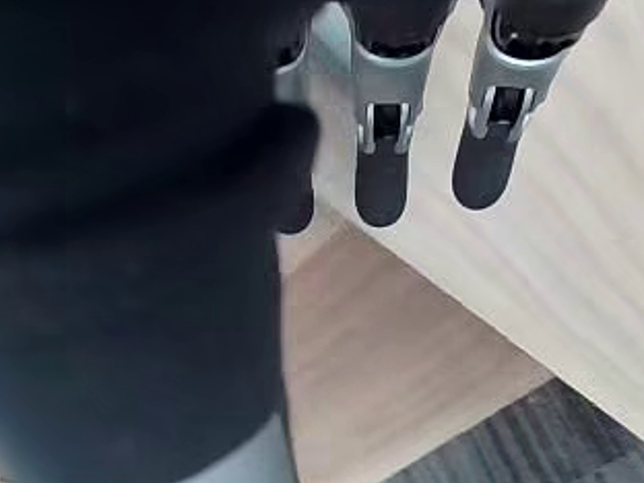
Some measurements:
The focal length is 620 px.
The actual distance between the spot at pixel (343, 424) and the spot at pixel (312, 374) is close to 3.2in.
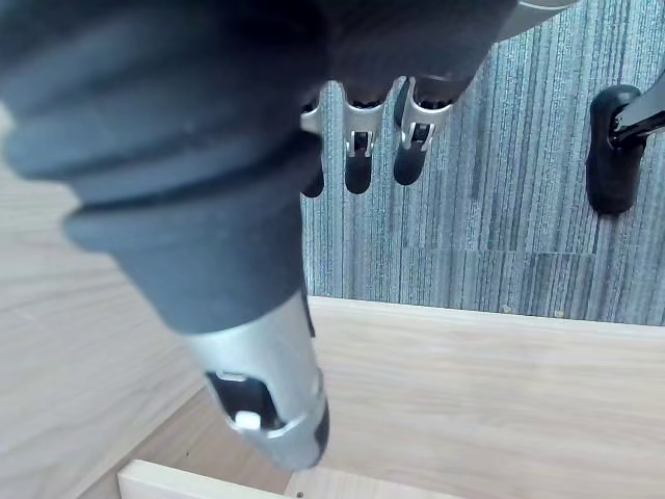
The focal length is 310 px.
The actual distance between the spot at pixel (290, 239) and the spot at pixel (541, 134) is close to 23.7in.
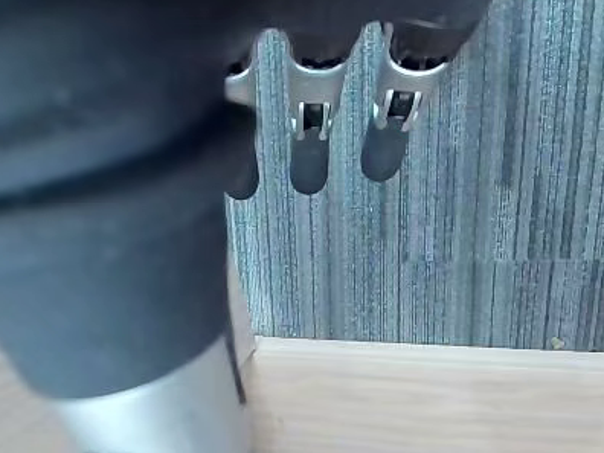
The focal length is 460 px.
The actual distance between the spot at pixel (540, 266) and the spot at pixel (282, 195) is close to 12.9in.
